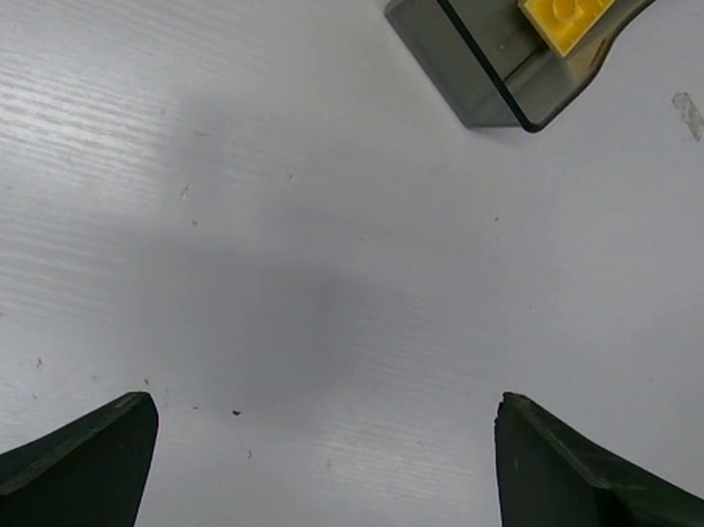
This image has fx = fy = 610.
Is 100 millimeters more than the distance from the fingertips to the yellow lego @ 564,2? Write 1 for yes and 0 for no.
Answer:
0
